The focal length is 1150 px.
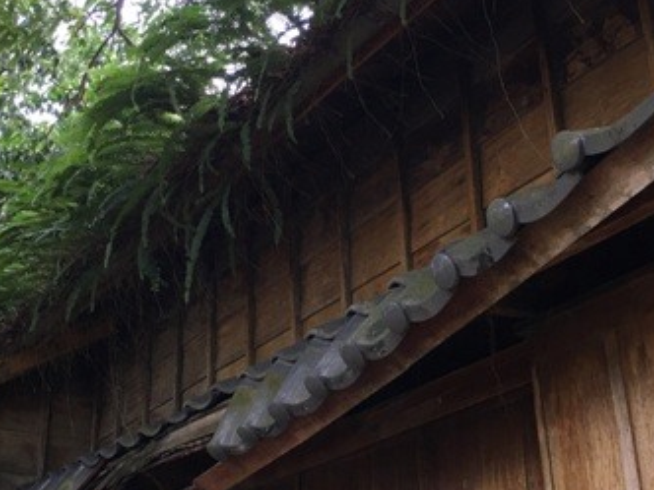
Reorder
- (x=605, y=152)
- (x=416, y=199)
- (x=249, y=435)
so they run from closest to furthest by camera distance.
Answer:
(x=605, y=152) < (x=249, y=435) < (x=416, y=199)

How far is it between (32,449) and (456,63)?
4870mm

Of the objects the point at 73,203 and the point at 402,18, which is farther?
the point at 73,203

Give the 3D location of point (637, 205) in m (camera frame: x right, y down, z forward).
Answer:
(0.89, -0.12, 3.43)

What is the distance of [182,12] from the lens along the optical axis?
5630 mm

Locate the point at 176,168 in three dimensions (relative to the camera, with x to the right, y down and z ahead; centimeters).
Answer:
(-85, -43, 642)

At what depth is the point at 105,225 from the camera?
7131mm

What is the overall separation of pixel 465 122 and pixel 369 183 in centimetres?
86

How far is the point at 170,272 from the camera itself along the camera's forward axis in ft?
25.3

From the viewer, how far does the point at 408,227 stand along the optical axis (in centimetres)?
560

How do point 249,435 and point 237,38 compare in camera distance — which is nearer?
point 249,435

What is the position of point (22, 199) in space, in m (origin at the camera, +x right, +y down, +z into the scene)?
(-2.04, -0.30, 7.61)

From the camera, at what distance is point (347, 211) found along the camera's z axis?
6.16 metres

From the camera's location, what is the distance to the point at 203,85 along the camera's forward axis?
6.18 metres

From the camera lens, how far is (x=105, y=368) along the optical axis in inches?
345

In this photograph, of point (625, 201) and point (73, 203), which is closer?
point (625, 201)

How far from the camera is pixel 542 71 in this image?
4870 mm

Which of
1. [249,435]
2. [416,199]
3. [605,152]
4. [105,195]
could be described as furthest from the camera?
[105,195]

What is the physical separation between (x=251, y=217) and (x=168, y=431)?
1382 mm

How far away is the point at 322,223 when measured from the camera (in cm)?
638

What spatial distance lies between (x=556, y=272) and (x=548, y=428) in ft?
1.81

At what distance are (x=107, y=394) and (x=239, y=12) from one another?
413 cm

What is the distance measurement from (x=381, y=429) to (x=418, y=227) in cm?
96
